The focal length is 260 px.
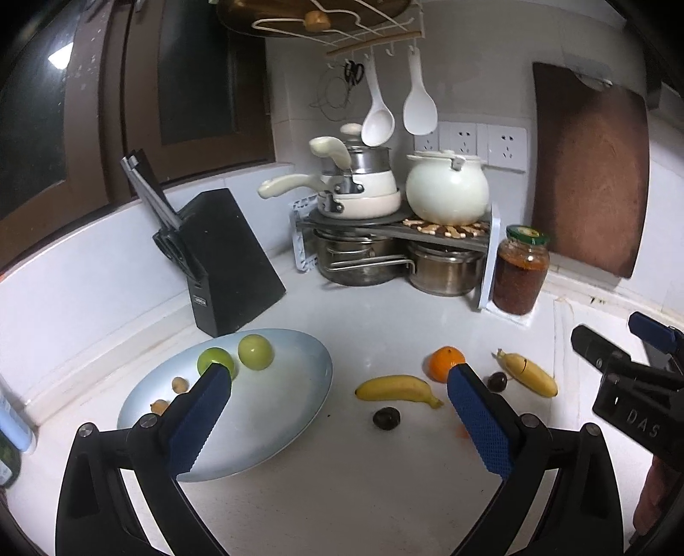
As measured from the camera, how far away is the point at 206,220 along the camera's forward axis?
330 mm

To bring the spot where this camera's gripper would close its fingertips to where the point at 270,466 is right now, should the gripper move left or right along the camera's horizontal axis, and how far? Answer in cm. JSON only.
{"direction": "left", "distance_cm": 7.0}

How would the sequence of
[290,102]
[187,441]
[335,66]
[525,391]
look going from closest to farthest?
[187,441] → [525,391] → [335,66] → [290,102]

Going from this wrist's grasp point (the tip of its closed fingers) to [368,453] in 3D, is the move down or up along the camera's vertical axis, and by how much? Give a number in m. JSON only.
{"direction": "down", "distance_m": 0.132}

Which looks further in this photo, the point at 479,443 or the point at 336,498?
the point at 336,498

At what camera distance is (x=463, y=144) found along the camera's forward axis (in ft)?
1.46

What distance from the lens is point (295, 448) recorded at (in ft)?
0.79

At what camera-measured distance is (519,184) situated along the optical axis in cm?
41.2

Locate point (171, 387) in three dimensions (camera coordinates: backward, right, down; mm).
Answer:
(-305, -241, 140)

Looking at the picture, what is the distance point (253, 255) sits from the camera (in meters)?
0.42

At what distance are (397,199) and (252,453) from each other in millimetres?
481

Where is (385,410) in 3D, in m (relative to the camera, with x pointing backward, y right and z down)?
(-0.254, 0.050, 0.126)

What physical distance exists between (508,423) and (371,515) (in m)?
0.19

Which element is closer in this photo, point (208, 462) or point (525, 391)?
point (208, 462)

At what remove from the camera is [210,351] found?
30.6 cm

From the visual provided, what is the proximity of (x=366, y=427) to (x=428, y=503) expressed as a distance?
11.2 centimetres

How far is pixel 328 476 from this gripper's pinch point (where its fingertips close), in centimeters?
16.7

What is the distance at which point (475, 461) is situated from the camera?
19.9 cm

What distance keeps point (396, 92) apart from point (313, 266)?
0.44 metres

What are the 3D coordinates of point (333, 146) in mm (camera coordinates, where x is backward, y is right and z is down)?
(-322, -8, -198)

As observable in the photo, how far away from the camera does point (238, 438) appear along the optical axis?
245 mm

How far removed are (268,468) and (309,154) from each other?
623 millimetres

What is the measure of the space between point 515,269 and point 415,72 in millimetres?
390

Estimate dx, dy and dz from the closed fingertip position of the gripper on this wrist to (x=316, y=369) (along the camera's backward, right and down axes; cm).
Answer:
(-19.8, -2.9, 6.8)

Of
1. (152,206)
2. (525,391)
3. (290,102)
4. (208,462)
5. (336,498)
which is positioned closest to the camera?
(336,498)

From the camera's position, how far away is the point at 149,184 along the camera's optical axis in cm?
24.6

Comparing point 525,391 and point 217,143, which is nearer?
point 525,391
